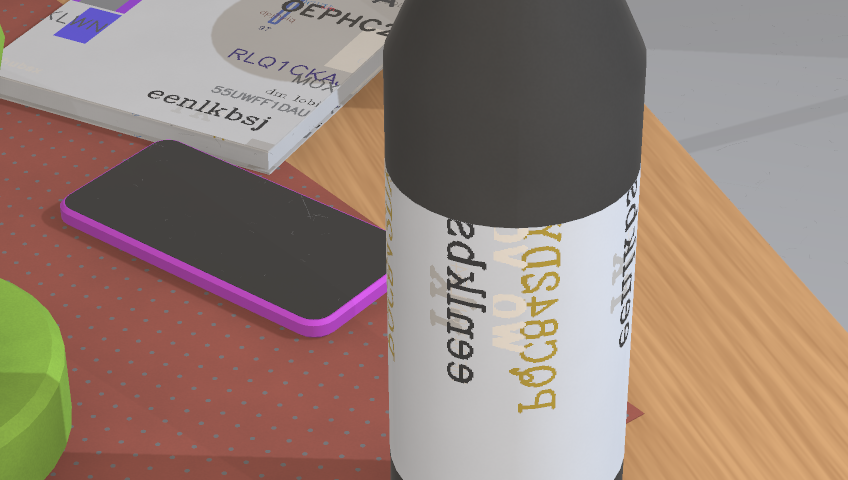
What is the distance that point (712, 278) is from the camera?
34.27 inches

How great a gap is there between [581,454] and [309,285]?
0.645 ft

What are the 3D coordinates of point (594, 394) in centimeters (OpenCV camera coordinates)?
(5.2, 4.7, 67.7)

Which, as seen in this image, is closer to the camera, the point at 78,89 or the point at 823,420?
the point at 823,420

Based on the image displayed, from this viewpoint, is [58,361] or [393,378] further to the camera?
[58,361]

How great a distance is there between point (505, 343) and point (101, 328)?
240mm

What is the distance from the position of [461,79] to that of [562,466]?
0.455 feet

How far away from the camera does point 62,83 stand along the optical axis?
97.4cm

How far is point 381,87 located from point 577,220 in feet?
1.213

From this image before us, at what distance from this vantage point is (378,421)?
0.798 metres

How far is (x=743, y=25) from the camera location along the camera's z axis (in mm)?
2928

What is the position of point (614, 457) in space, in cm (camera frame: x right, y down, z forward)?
(6.0, 6.9, 70.4)

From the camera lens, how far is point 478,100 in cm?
61.2

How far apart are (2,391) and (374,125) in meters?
0.263

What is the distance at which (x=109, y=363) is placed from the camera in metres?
0.827

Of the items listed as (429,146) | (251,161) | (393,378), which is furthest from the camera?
(251,161)

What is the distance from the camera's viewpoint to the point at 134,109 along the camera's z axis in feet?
3.134

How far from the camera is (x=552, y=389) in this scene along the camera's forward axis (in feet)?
2.185

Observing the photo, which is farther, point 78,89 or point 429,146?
point 78,89

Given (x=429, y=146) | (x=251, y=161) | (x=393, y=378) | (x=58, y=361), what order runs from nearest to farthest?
(x=429, y=146) < (x=393, y=378) < (x=58, y=361) < (x=251, y=161)

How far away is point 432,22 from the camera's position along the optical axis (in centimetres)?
61.7

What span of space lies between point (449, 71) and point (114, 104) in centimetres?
37.2

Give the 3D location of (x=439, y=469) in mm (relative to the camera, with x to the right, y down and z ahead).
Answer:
(5, 71, 690)
